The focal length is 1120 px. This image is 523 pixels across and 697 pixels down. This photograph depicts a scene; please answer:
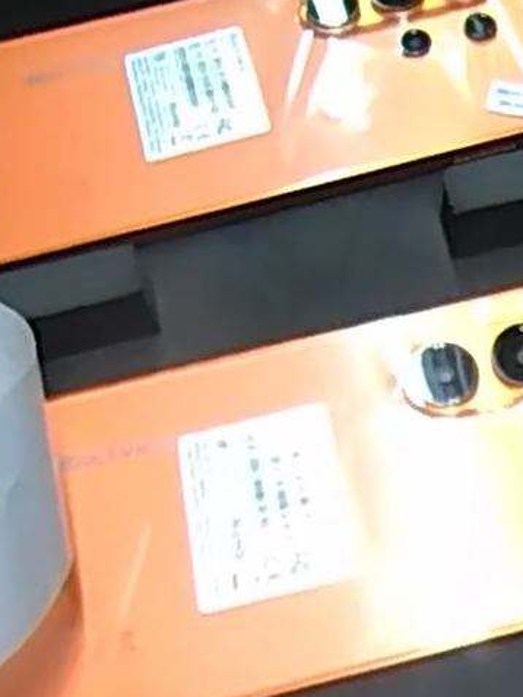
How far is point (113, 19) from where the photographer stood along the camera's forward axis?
33.3cm

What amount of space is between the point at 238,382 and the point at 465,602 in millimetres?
73

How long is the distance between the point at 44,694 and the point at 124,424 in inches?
2.32

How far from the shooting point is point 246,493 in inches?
10.52

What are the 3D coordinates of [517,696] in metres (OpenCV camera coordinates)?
(0.055, 0.073, 0.250)

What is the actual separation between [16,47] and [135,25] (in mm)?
35

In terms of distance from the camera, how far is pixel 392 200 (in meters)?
0.304

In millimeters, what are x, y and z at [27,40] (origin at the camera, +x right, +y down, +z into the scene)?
(-70, -92, 333)

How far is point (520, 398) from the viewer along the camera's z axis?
26.7cm

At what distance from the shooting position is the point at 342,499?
26.4 cm

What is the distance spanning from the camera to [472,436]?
266 mm

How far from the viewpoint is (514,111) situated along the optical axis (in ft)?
0.990

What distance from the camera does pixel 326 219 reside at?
1.001 ft

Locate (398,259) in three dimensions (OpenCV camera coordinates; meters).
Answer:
(0.037, -0.024, 0.301)

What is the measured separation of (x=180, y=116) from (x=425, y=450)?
0.119m

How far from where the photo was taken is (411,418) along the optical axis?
270 millimetres

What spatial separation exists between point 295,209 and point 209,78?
0.160 ft
